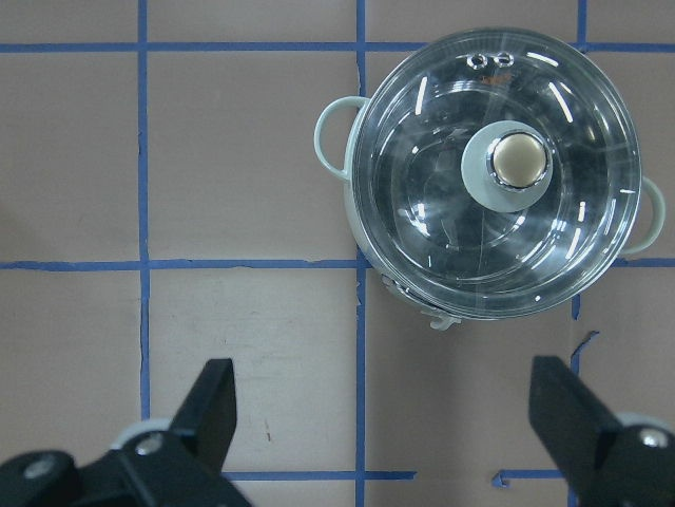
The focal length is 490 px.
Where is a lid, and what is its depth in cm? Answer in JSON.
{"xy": [496, 169], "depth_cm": 34.7}
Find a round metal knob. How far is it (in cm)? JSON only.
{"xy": [519, 155], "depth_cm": 34.5}
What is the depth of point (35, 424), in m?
0.542
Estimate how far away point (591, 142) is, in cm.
42.5
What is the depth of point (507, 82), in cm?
43.0
